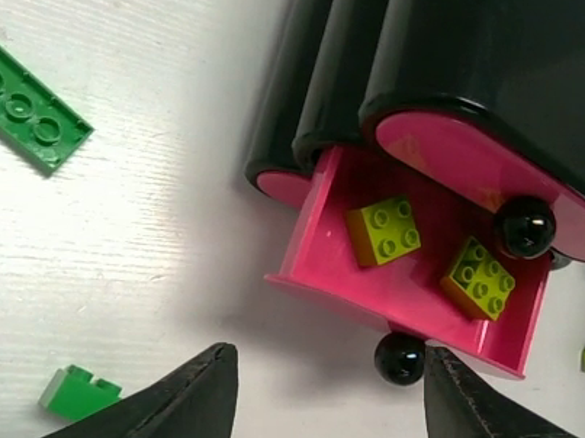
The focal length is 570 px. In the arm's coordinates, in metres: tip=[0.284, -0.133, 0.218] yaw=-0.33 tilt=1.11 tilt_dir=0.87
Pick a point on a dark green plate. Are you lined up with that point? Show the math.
Dark green plate: pixel (15, 81)
Where the gripper would land if lowered straight down: (121, 352)
Error right in the picture ≈ -0.061 m
Error up in the picture ≈ 0.135 m
Picture right, in the arm's axes = (cos(yaw), sin(yaw)) = (cos(-0.33), sin(-0.33)) = (0.946, -0.324)
Picture up, in the arm's axes = (-sin(yaw), cos(yaw)) = (0.324, 0.946)
Move = error right × picture right + error up × picture up = -0.061 × (0.946, -0.324) + 0.135 × (0.324, 0.946) = (-0.014, 0.147) m
New position = tip + move = (0.284, -0.133) + (-0.014, 0.147) = (0.270, 0.014) m
Length of the move = √((-0.014)² + 0.147²) = 0.148 m
Lined up (within 0.02 m)? 0.148 ≥ 0.02, so no
